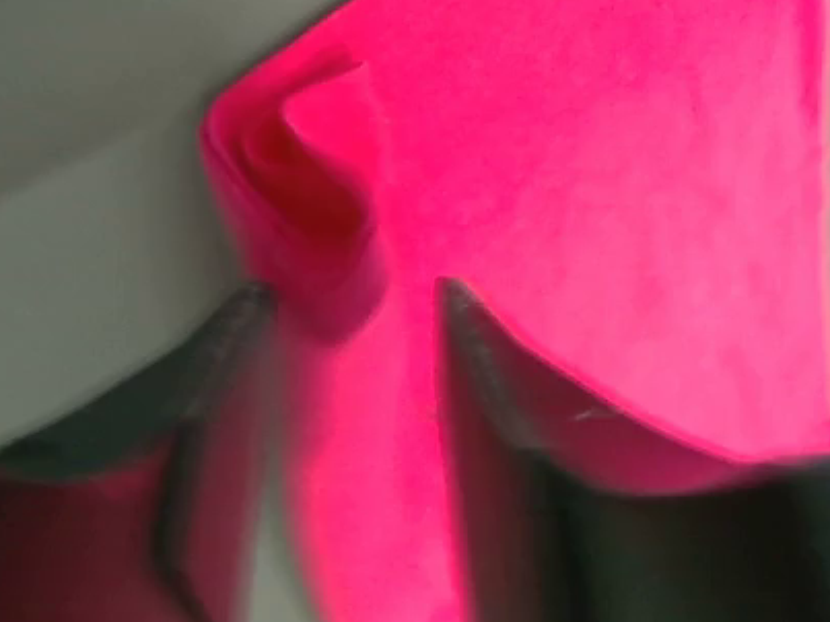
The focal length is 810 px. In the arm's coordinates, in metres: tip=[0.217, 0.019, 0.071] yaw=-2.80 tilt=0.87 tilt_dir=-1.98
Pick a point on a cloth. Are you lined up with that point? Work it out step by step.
Cloth: pixel (567, 114)
Spot straight below the gripper: (199, 220)
Gap right in the picture ≈ 0.126 m
Gap up in the picture ≈ 0.012 m
Picture right, in the arm's axes = (cos(yaw), sin(yaw)) = (cos(-2.80), sin(-2.80)) = (-0.942, -0.335)
Picture up, in the arm's axes = (-sin(yaw), cos(yaw)) = (0.335, -0.942)
Move = gap right × picture right + gap up × picture up = 0.126 × (-0.942, -0.335) + 0.012 × (0.335, -0.942) = (-0.115, -0.054) m
Goal = tip + move = (0.217, 0.019) + (-0.115, -0.054) = (0.102, -0.035) m
Length of the move = √((-0.115)² + (-0.054)²) = 0.127 m
Lined up (within 0.02 m)? 0.127 ≥ 0.02, so no
